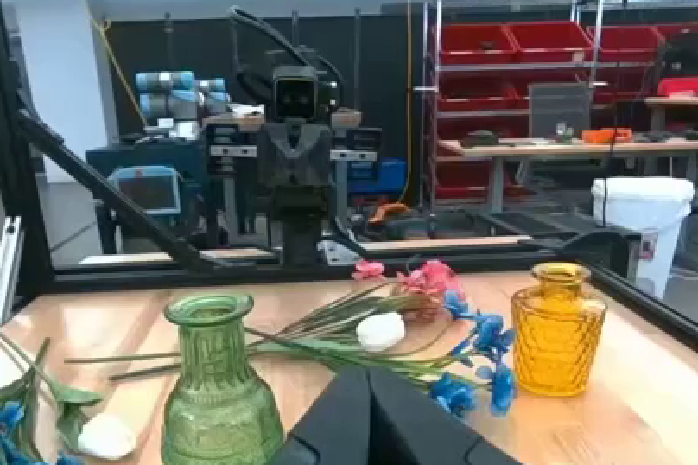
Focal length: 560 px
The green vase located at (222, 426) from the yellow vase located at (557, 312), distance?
About 27.5 cm apart.
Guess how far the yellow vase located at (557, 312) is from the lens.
The depth is 43.2 cm.
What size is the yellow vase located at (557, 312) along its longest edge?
Maybe 10.6 cm.
